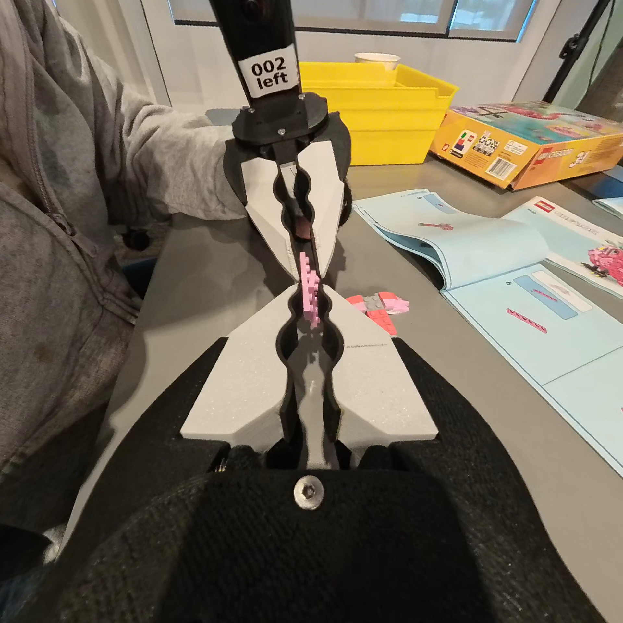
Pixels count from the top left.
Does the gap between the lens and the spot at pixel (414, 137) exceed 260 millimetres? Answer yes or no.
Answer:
yes
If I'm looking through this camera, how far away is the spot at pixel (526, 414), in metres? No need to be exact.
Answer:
0.17 metres
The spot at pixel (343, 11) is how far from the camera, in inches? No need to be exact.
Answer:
83 inches
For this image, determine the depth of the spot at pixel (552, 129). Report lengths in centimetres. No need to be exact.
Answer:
38 centimetres
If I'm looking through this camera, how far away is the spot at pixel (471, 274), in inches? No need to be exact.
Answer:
9 inches
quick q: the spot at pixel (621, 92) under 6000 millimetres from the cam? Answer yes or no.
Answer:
yes
